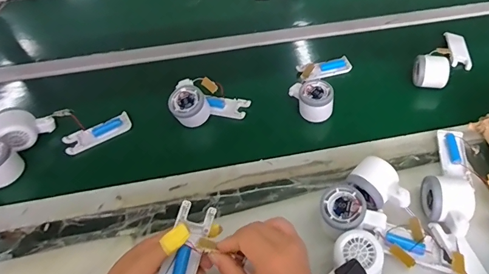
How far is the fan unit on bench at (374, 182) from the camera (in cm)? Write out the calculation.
Opposite edges: (364, 158), (406, 208)
Actual size ≈ 8.9 cm
Size in the image = √((406 - 364)² + (208 - 158)²) = 65 px
Focal length ≈ 370 px
Depth = focal length · actual size / size in the image = 370 · 8.9 / 65 = 50.7 cm
